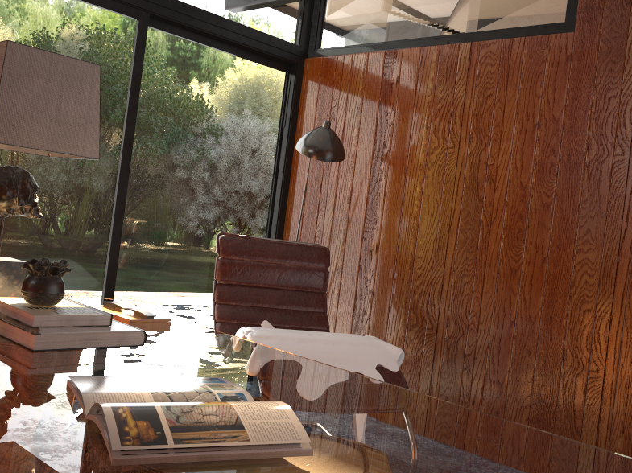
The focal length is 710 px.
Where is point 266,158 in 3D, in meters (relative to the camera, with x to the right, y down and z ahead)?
(-0.29, -0.47, 4.23)

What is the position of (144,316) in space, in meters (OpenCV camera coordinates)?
(-0.47, 0.22, 1.98)

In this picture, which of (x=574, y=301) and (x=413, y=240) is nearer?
(x=574, y=301)

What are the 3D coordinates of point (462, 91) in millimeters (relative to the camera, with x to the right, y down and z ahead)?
(725, -719, 3500)

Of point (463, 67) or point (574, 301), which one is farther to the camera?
point (463, 67)

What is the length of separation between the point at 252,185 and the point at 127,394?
300 centimetres

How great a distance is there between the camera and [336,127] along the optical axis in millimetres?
4068

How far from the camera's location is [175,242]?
3.83m

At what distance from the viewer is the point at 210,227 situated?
13.1ft

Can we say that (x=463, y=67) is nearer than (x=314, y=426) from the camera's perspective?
No

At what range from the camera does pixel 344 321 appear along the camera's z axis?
392 cm

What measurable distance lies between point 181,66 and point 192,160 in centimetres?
50

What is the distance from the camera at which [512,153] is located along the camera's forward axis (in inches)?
130

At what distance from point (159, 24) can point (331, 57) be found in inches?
40.6

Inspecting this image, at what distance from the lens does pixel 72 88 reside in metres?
2.02

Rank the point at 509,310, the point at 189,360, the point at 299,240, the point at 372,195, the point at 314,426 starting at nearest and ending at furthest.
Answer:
the point at 314,426 → the point at 189,360 → the point at 509,310 → the point at 372,195 → the point at 299,240

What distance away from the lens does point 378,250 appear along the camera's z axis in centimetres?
380

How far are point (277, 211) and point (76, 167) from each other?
1296 millimetres

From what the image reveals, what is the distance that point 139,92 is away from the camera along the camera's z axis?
11.6 ft

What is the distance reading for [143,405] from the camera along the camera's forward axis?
1.09 meters

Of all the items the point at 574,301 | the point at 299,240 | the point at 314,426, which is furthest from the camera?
the point at 299,240

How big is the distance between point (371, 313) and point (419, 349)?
351 millimetres

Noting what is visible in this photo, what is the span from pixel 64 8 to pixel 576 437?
2916mm
